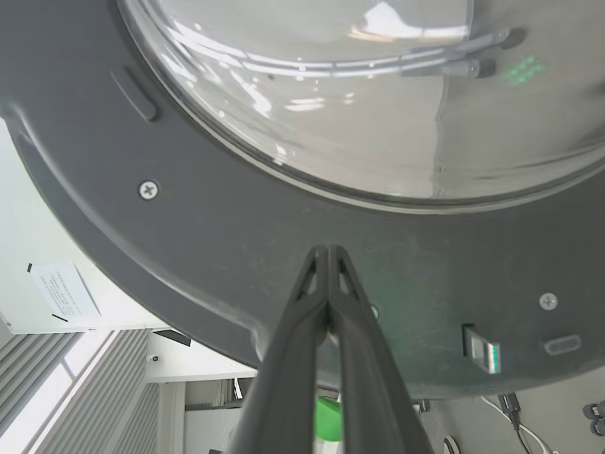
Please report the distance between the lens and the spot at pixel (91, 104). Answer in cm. 13.4 cm
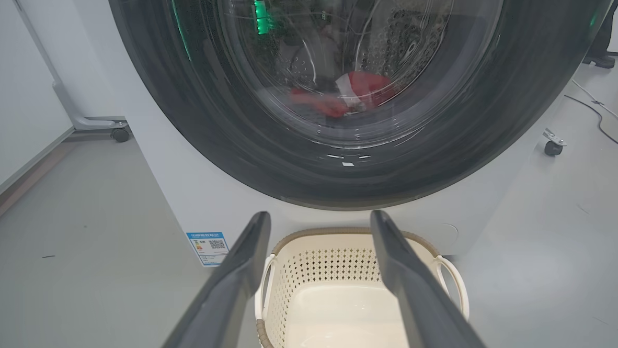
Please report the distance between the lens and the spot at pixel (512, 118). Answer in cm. 27.2 cm
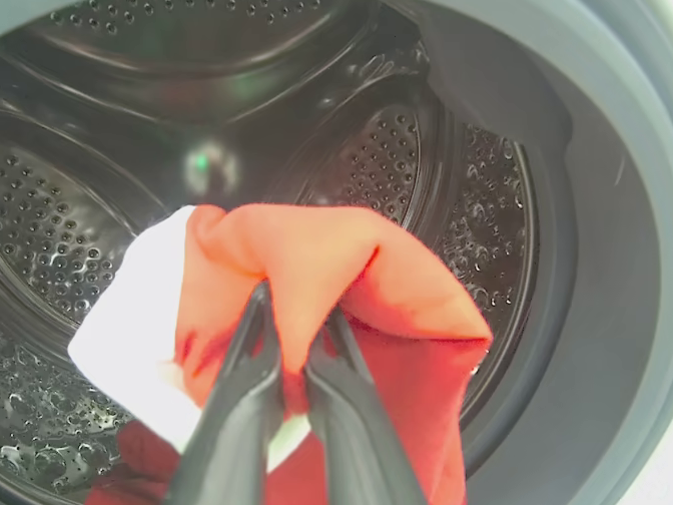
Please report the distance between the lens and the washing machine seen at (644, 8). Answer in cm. 11.9 cm
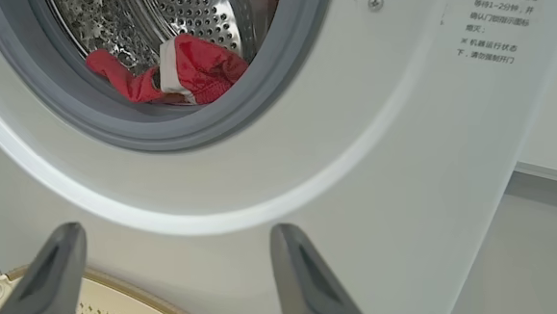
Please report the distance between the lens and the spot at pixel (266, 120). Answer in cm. 34.4 cm
